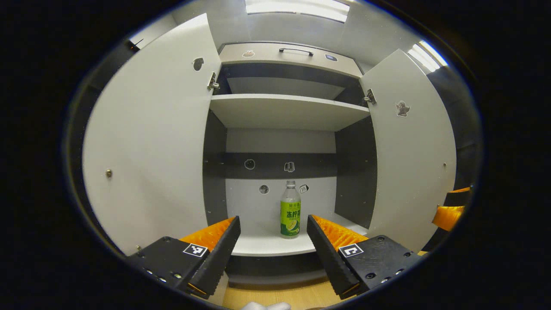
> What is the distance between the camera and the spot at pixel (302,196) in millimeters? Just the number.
547
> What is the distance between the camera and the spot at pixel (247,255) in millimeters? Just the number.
275
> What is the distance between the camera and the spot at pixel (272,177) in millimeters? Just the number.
541
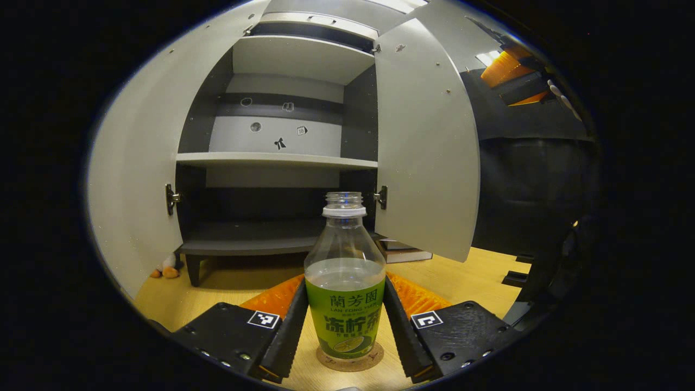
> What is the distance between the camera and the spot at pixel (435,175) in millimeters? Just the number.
290
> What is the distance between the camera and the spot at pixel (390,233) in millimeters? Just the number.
394
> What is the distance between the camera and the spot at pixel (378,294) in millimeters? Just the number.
105
